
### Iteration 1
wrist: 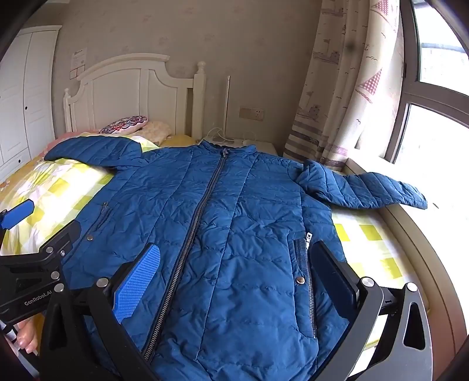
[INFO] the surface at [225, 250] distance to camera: 9.8 in

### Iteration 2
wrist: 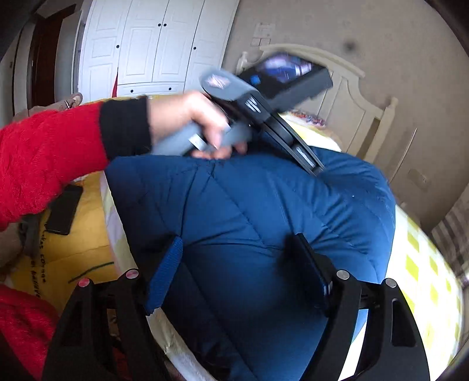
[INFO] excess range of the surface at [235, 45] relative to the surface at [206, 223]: 55.3 in

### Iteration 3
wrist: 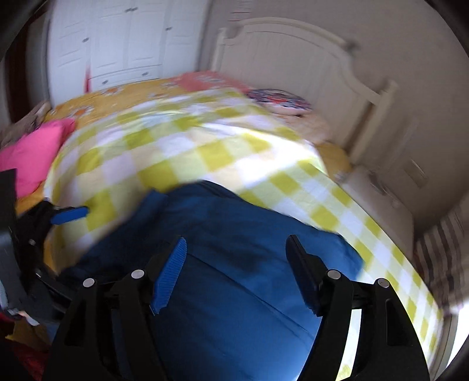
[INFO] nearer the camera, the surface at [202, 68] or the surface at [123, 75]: the surface at [123, 75]
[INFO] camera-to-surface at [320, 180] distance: 16.3 in
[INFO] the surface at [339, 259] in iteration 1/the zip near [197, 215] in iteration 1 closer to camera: the surface at [339, 259] in iteration 1
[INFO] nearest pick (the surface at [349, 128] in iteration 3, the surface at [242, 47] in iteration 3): the surface at [349, 128] in iteration 3
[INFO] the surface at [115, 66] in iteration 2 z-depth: 43.2 in
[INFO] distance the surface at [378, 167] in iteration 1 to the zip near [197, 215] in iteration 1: 28.5 in
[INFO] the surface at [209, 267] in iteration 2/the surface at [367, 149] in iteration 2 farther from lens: the surface at [367, 149] in iteration 2
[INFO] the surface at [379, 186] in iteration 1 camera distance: 15.6 in
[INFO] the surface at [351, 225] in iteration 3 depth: 13.1 in
